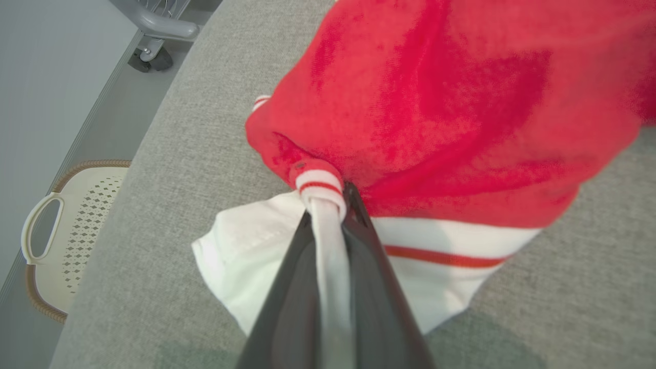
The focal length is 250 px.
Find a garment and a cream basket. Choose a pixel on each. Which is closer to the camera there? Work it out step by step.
Garment: at (436, 103), depth ≈ 8.9 cm
Cream basket: at (87, 205), depth ≈ 44.5 cm
Comparison: 8.9 < 44.5
Answer: garment
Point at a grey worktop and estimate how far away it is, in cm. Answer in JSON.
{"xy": [154, 230], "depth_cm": 12.3}
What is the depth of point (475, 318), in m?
0.082
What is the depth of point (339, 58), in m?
0.093
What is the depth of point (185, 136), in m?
0.138
